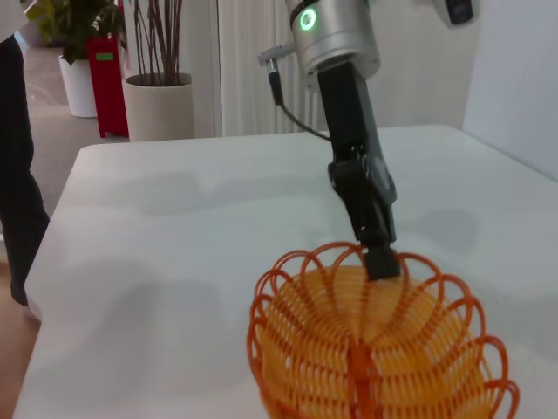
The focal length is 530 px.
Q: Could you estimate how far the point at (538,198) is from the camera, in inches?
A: 24.6 inches
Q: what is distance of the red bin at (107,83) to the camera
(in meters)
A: 2.848 meters
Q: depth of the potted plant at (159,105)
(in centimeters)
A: 240.9 centimeters
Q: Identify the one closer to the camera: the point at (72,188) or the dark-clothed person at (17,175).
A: The point at (72,188)
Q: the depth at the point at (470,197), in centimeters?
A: 62.7 centimeters
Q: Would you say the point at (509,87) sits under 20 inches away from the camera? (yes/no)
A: No
